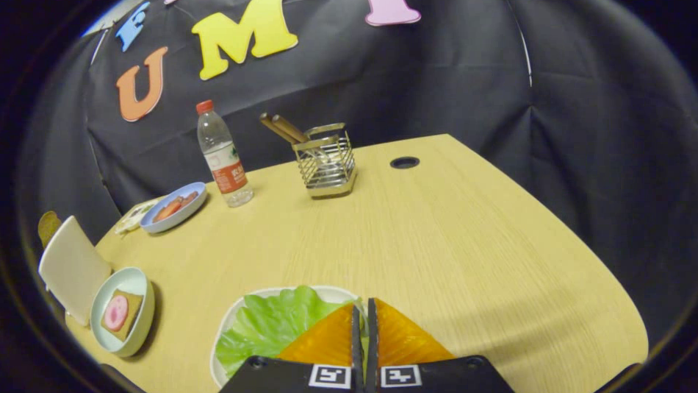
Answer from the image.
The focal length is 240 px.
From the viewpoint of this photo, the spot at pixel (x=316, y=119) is 69.0 cm away.
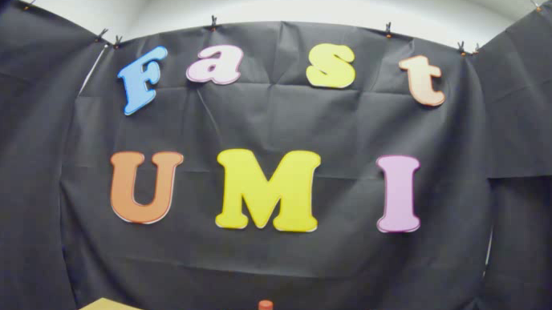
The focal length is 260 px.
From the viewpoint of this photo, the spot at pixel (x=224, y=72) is 101.8 cm away.
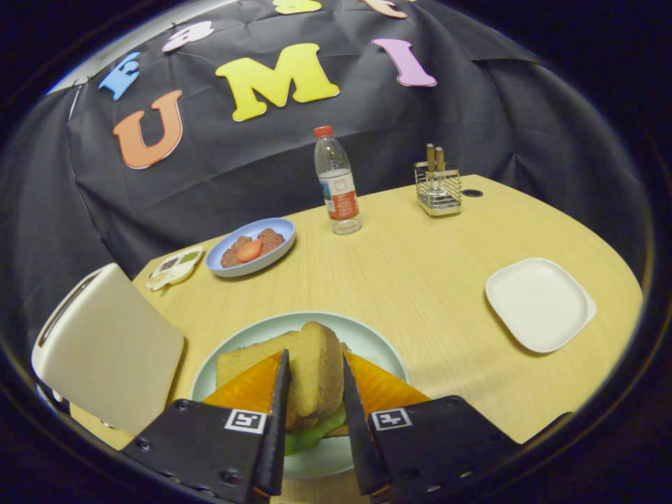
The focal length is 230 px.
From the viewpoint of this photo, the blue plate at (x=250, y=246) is 44.4 cm away.
